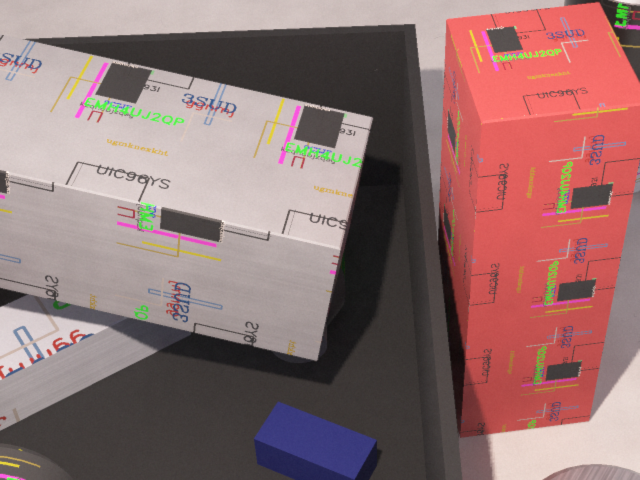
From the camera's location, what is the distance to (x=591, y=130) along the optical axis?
48.8cm

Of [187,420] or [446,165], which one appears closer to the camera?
[446,165]

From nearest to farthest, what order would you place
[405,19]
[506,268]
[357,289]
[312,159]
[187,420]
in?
[506,268] < [312,159] < [187,420] < [357,289] < [405,19]

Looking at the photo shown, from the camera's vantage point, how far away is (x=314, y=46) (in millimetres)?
686

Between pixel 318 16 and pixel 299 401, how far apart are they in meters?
0.355

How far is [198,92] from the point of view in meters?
0.612

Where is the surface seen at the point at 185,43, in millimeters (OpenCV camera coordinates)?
(-76, -110, 684)

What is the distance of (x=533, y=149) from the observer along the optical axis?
49.2 cm

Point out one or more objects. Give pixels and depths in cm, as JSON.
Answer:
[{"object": "box", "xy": [533, 210], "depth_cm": 51.7}]

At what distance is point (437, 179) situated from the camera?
0.768 meters

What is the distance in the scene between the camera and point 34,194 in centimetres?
55.7

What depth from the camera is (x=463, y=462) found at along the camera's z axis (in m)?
0.619

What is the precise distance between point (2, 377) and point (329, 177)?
198 millimetres

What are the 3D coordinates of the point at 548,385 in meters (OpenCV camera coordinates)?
(0.114, 0.073, 0.606)

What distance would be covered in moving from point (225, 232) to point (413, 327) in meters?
0.168

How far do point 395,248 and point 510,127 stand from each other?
0.815 ft

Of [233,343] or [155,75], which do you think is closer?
[155,75]

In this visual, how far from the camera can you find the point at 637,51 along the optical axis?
0.673m
